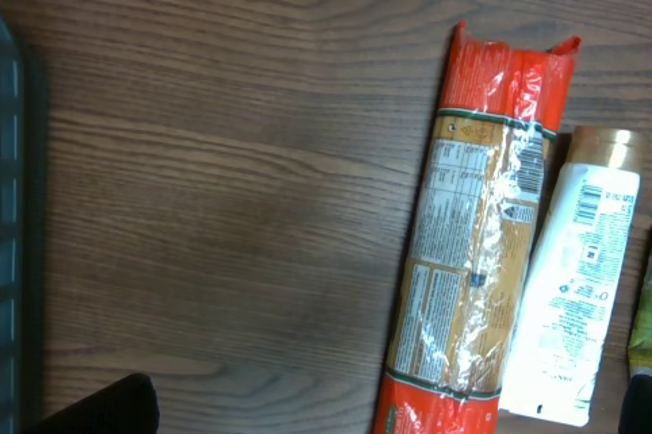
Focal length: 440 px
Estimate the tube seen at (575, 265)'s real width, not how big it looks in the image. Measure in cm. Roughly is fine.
I'd estimate 6 cm.
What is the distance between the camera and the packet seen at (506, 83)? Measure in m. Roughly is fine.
0.28 m.
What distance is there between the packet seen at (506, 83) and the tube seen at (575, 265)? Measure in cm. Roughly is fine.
Just about 13 cm.
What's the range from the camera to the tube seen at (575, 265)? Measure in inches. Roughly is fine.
Close to 12 in.
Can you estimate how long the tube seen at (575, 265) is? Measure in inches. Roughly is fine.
Looks like 8 in.
